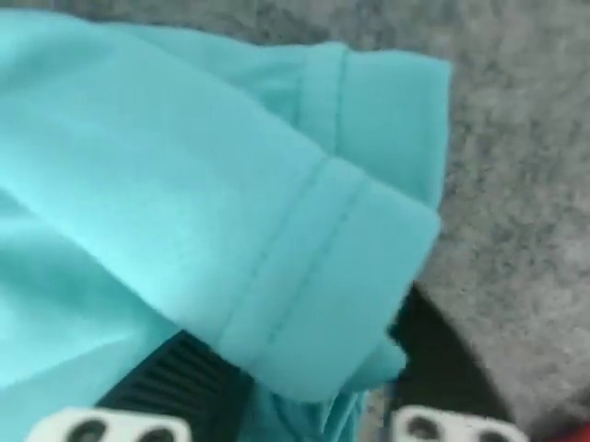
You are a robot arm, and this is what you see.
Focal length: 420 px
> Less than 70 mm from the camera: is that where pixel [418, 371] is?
No.
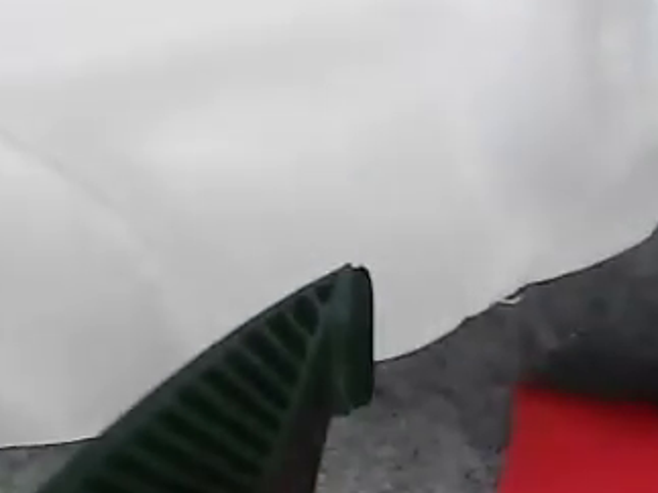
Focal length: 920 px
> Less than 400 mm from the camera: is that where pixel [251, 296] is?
Yes.
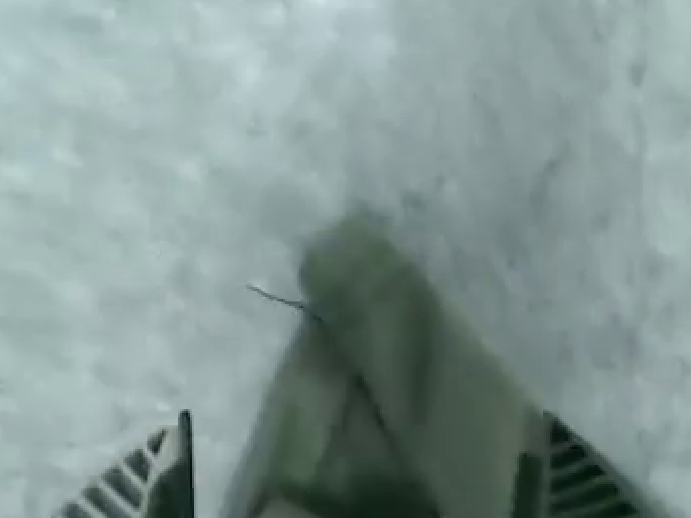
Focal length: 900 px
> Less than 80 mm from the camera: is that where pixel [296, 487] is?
No.
